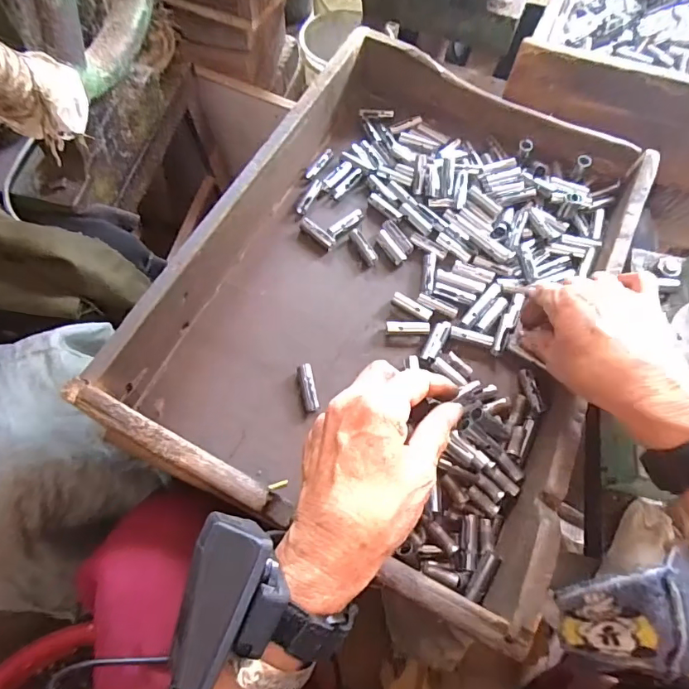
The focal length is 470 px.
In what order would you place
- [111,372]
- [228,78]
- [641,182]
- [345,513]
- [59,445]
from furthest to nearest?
[228,78] > [641,182] > [59,445] > [111,372] > [345,513]

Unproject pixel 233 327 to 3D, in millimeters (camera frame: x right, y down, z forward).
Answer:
(-96, -15, 403)

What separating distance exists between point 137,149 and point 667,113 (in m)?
0.58

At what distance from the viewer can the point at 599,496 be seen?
1.295 ft

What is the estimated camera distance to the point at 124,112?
51.8cm

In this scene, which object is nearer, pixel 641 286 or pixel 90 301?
pixel 641 286

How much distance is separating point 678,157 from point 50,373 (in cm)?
64.6

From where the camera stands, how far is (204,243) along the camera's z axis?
360 millimetres

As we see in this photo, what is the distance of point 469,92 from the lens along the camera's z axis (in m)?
0.48

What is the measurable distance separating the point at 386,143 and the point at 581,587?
16.92 inches

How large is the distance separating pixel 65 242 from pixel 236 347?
0.704 feet

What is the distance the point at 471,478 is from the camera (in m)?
0.35

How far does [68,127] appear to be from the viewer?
35.4 cm

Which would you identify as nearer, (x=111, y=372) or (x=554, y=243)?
(x=111, y=372)

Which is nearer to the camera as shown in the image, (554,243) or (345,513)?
(345,513)

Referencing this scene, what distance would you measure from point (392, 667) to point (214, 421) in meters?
0.52

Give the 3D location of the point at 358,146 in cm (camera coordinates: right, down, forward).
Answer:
(1.4, -20.4, 48.4)

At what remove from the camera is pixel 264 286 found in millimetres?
418

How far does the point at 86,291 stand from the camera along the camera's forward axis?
1.516ft

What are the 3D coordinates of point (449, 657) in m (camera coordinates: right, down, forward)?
(0.137, 0.409, 0.615)

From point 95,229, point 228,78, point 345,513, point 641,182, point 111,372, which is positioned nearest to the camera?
point 345,513

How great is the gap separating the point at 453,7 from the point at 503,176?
0.35 meters

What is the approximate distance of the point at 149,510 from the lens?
0.33 metres
